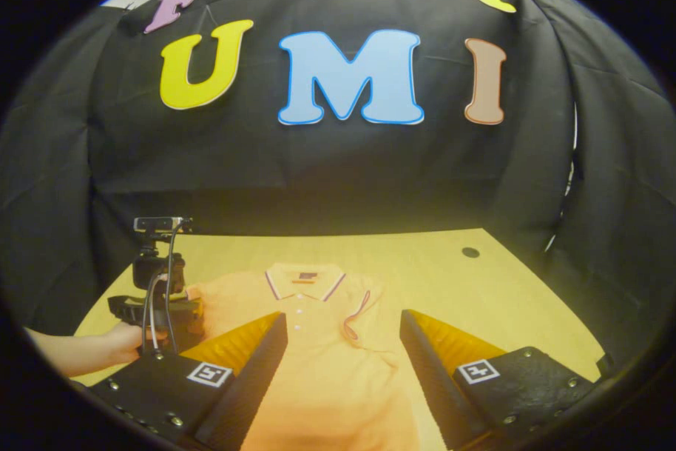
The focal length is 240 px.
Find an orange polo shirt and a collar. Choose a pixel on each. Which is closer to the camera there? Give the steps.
Orange polo shirt: pixel (333, 388), depth ≈ 25.3 cm
Collar: pixel (297, 279), depth ≈ 49.2 cm
Compare the depths: 25.3 < 49.2
Closer to the camera: orange polo shirt
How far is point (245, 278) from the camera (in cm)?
47.3
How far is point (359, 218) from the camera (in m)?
0.677
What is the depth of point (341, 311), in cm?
41.4
